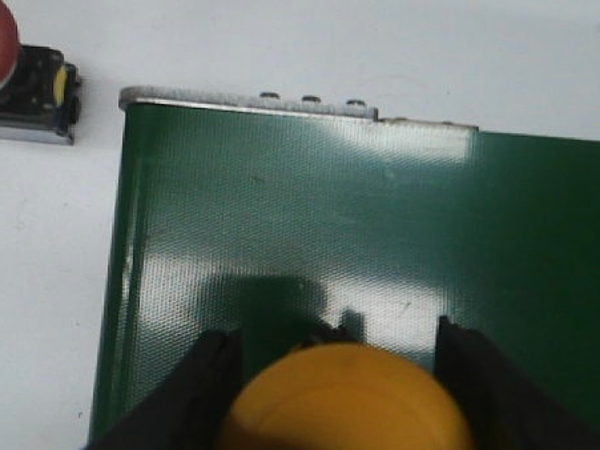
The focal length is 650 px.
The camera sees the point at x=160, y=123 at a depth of 20.1 cm.
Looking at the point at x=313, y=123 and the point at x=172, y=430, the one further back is the point at x=313, y=123.
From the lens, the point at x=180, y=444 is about 8.7 cm away.
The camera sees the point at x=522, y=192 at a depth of 20.2 cm.
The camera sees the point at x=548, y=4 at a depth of 28.4 cm.
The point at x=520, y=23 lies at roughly 28.2 cm from the camera.
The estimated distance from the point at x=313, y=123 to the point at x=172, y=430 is 13.2 cm.
